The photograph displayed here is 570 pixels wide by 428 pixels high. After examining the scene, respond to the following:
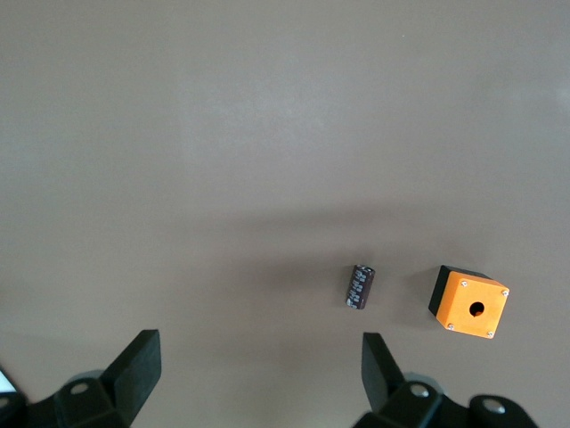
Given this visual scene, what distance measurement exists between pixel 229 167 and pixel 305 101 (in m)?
0.15

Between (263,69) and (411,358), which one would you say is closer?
(263,69)

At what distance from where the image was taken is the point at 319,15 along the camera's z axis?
18.71 inches

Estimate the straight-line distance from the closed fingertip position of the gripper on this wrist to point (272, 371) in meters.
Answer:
0.45

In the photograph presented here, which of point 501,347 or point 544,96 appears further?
point 501,347

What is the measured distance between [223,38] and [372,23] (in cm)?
20.9

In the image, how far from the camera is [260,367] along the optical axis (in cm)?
56.7

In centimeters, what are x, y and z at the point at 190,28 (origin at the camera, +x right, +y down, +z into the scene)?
(-13.6, -26.2, 48.1)

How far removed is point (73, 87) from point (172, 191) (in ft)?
0.67

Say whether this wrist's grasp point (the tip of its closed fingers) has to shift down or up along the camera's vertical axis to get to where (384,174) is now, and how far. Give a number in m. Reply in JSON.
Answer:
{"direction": "up", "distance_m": 0.121}

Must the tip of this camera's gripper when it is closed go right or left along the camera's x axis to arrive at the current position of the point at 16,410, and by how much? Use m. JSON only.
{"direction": "left", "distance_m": 0.065}

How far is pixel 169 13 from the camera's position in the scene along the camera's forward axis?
478 mm

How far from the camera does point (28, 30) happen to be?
485mm

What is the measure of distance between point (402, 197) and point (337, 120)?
5.86 inches

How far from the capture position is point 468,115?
1.622 ft

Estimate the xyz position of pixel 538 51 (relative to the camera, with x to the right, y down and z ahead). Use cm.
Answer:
(35.2, -23.0, 47.9)

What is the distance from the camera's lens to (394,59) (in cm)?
48.3

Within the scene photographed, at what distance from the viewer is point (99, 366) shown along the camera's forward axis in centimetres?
57.2

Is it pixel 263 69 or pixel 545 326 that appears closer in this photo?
pixel 263 69

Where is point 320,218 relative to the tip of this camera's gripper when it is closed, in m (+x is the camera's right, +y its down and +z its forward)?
(0.061, -0.056, 0.359)

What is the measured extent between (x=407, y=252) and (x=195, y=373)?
398 mm

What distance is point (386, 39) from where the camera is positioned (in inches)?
18.87

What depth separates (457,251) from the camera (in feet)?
1.73

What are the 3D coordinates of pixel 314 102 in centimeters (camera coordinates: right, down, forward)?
(4.0, -16.1, 49.5)

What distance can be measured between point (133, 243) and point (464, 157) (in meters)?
0.52
